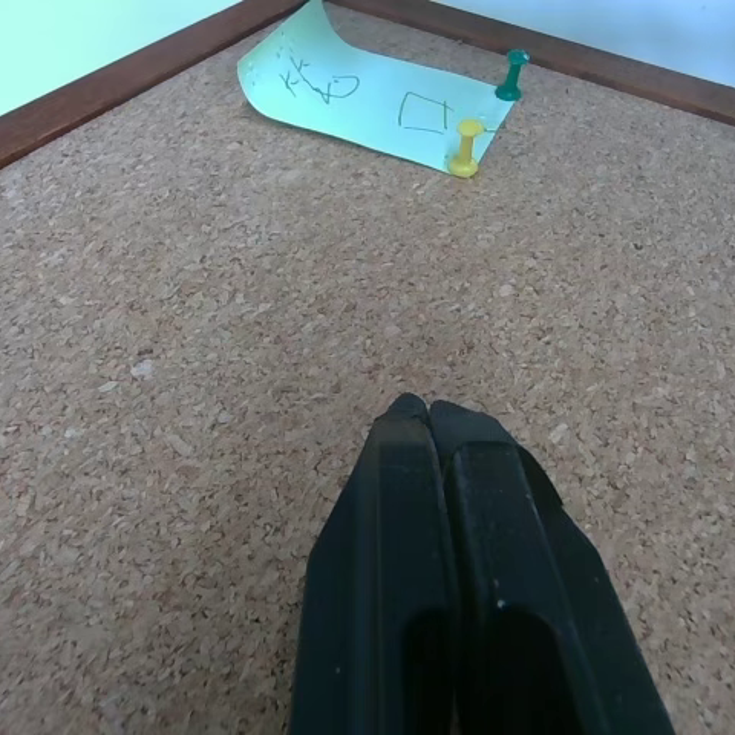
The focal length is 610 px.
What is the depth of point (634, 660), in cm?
5.7
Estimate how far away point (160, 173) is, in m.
0.155
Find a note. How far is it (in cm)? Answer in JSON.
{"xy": [310, 80], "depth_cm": 18.3}
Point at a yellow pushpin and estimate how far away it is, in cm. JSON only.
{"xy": [463, 164], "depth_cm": 15.6}
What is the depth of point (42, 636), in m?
0.086
